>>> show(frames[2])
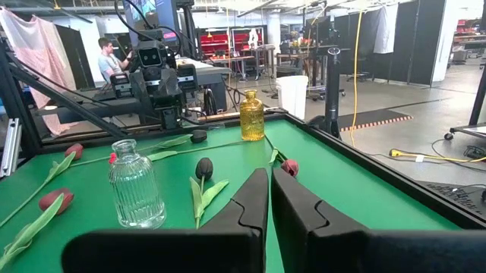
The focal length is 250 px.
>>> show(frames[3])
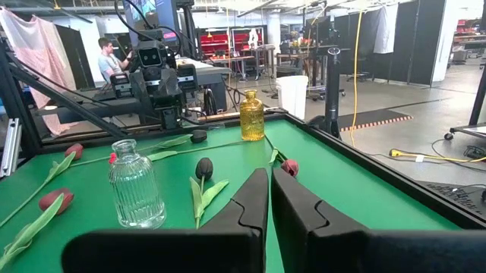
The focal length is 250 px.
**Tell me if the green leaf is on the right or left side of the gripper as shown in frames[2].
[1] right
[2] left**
[2] left

